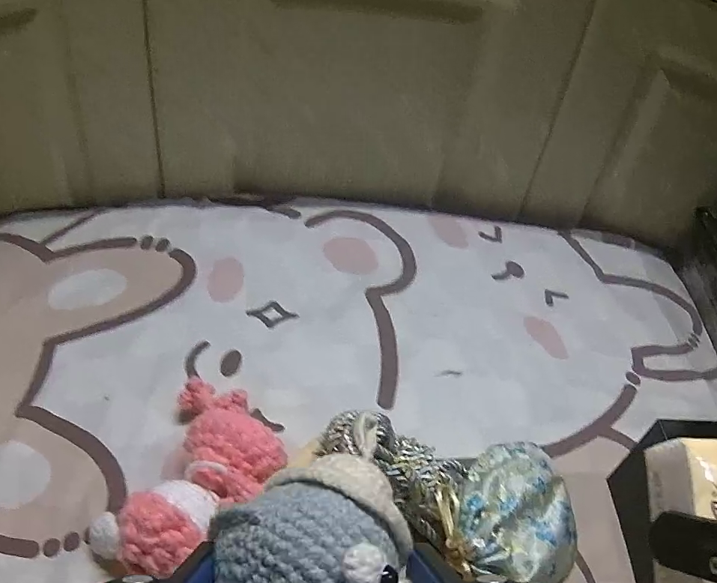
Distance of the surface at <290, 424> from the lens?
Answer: around 34.4 centimeters
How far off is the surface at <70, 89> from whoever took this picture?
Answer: around 41.8 centimeters
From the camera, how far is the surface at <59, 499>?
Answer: around 28.5 centimeters
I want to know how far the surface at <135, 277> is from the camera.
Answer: around 43.0 centimeters
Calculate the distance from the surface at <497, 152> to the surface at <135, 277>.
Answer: around 33.9 centimeters
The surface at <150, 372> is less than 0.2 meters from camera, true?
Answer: no
